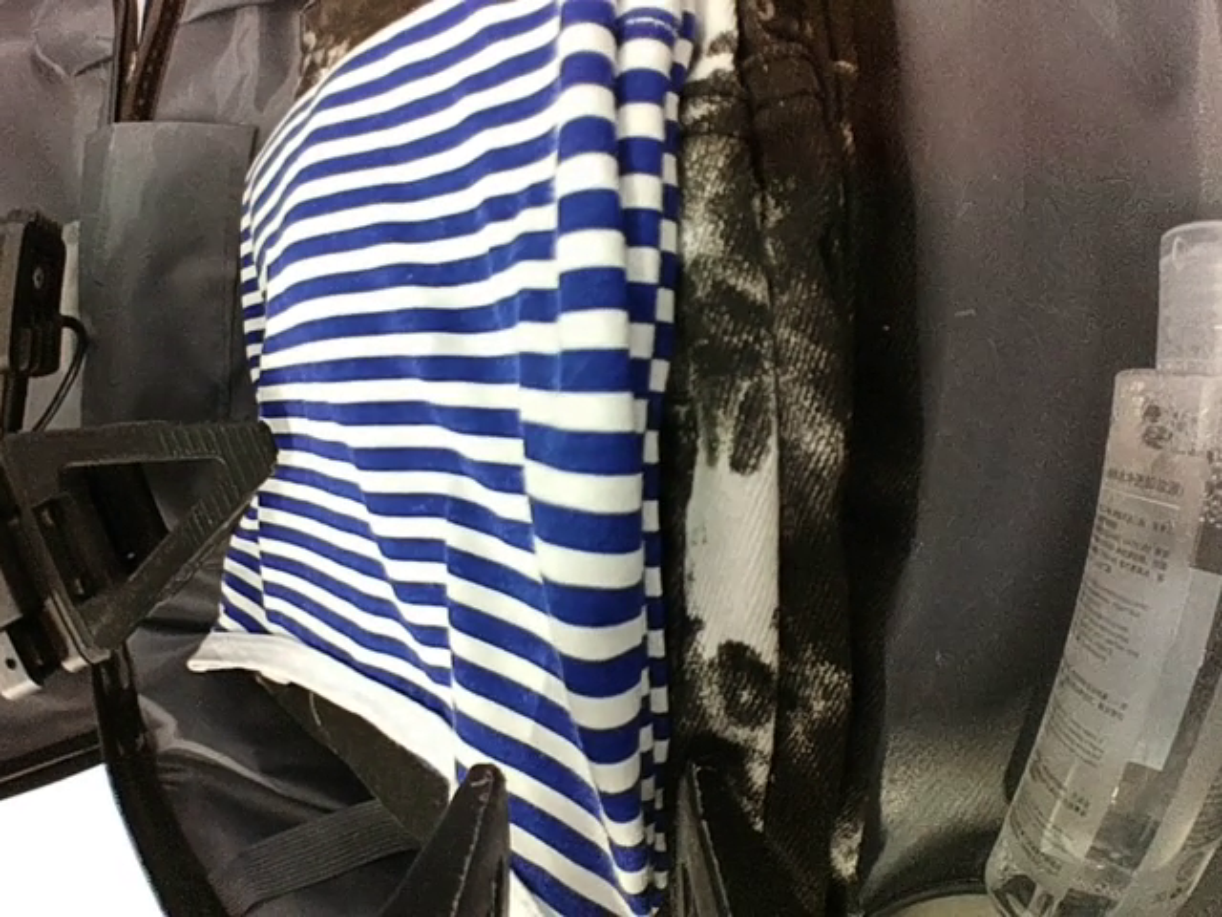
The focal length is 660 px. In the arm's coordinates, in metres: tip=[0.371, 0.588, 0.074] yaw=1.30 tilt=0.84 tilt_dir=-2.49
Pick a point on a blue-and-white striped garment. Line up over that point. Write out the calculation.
Blue-and-white striped garment: pixel (461, 268)
Going straight down, the gripper lands at: (593, 794)
Gap right in the picture ~ -0.031 m
Gap up in the picture ~ 0.087 m
Picture right, in the arm's axes = (cos(yaw), sin(yaw)) = (cos(1.30), sin(1.30)) = (0.267, 0.964)
Picture up, in the arm's axes = (-sin(yaw), cos(yaw)) = (-0.964, 0.267)
Move = gap right * picture right + gap up * picture up = -0.031 * (0.267, 0.964) + 0.087 * (-0.964, 0.267) = (-0.092, -0.007) m
Goal = tip + move = (0.371, 0.588) + (-0.092, -0.007) = (0.279, 0.581) m
Length of the move = sqrt((-0.092)**2 + (-0.007)**2) = 0.092 m
Lined up already (within 0.02 m)? 0.092 >= 0.02, so no
